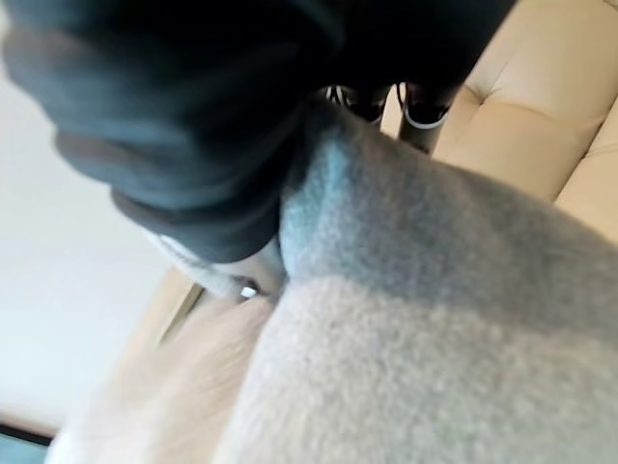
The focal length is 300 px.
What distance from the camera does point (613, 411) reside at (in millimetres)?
64

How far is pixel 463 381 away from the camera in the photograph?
0.230 ft

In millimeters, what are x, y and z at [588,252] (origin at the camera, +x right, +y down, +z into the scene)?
(72, 1, 75)

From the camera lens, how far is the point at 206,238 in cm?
7.8

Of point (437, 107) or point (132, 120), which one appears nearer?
point (132, 120)

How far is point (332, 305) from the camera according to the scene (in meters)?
0.081

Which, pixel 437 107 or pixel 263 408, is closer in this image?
pixel 263 408

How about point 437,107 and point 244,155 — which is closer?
point 244,155

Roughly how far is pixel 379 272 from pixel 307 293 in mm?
20

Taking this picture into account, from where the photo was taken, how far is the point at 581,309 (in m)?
0.073

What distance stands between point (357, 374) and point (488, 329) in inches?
1.32

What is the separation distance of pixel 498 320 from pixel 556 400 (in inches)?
0.76

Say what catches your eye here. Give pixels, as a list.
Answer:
- dark cover [192,126]
- cushion [435,337]

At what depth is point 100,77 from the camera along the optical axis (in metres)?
0.046

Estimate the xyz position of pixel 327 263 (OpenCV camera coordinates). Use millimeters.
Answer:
(9, 5, 83)

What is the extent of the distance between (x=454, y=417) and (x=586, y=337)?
0.037 m

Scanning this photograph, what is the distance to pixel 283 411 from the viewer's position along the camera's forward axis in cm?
7.3

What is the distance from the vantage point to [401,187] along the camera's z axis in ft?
0.261
